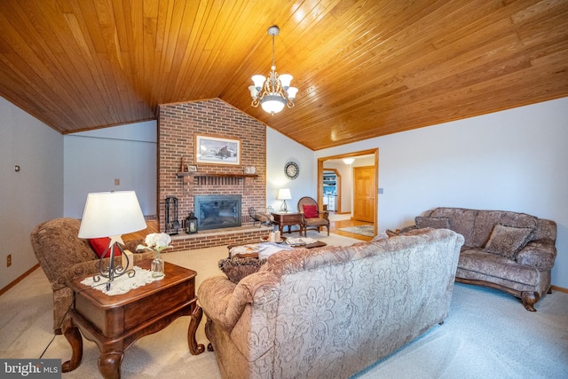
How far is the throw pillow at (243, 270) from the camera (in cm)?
165.1
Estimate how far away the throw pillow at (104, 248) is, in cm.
215.6
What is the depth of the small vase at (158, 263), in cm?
166.2
